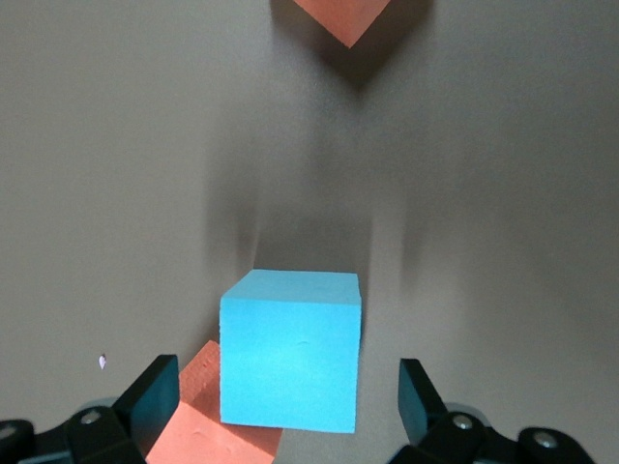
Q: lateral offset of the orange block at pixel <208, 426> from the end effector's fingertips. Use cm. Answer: Close to 3.8 centimetres left.
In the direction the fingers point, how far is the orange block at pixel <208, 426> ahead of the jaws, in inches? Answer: 0.2 inches along the approach axis.
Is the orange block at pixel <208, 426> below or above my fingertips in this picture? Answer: In the picture, the orange block at pixel <208, 426> is below the fingertips.
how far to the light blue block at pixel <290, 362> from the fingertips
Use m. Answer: About 0.007 metres straight-line.
